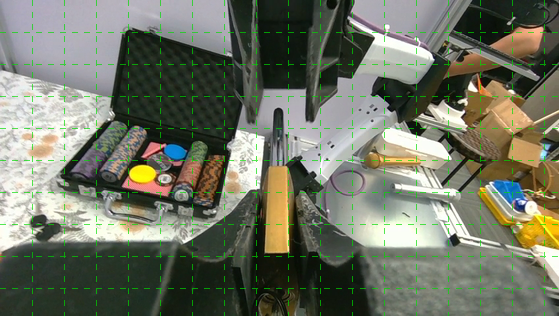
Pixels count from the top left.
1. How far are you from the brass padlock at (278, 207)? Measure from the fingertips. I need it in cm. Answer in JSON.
{"estimate_cm": 4.1}
